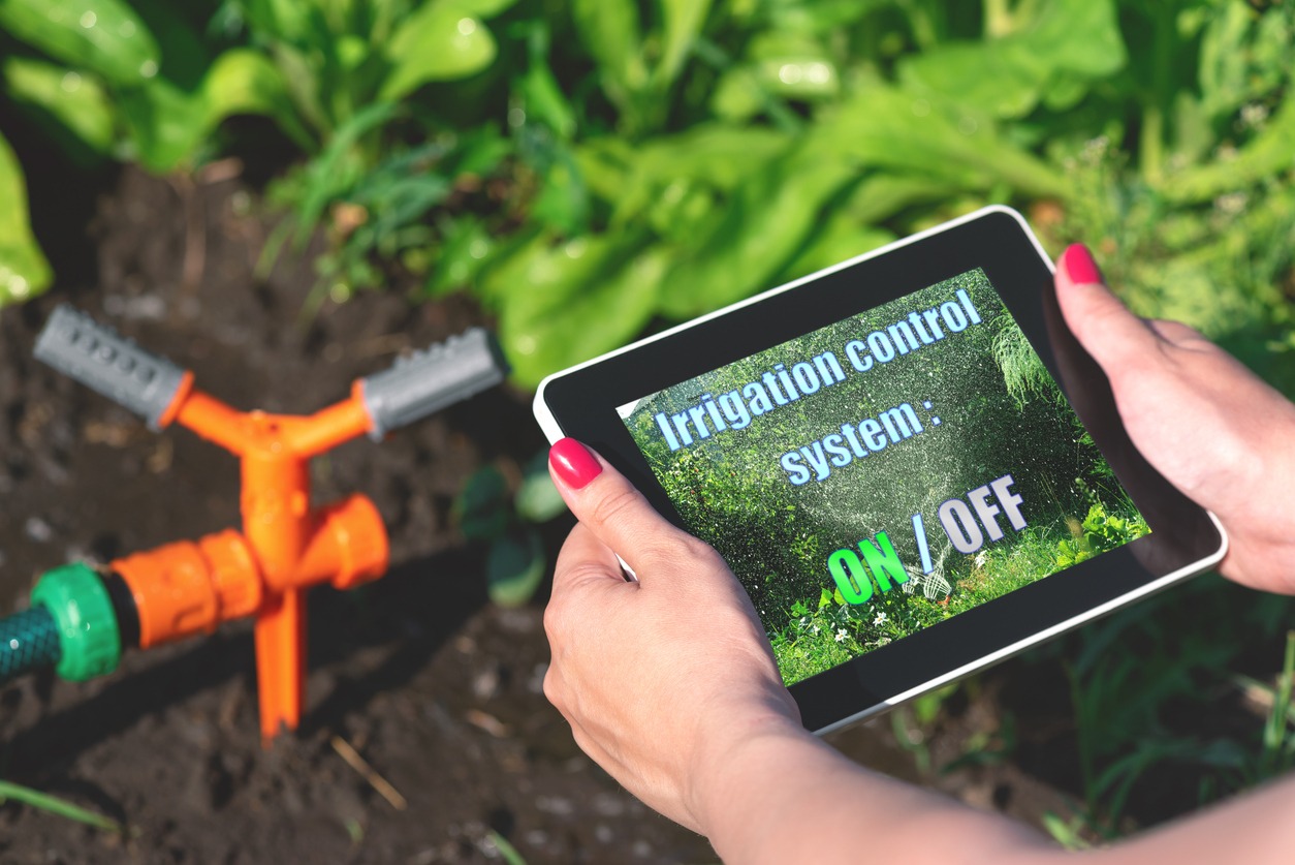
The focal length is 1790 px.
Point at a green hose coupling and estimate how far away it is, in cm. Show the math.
Position in the image: (81, 621)
Opposite edges: (62, 565), (98, 675)
Apparent size = √((98 - 62)² + (675 - 565)²) = 116 px
True size ≈ 4.7 cm
Depth = focal length × true size / apparent size = 1790 × 4.7 / 116 = 72.5 cm
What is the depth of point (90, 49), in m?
0.948
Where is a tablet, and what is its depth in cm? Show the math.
Position in the image: (892, 462)
Opposite edges: (545, 384), (1224, 539)
Apparent size = √((1224 - 545)² + (539 - 384)²) = 696 px
True size ≈ 26.8 cm
Depth = focal length × true size / apparent size = 1790 × 26.8 / 696 = 68.9 cm
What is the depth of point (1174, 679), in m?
0.860
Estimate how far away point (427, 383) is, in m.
0.738
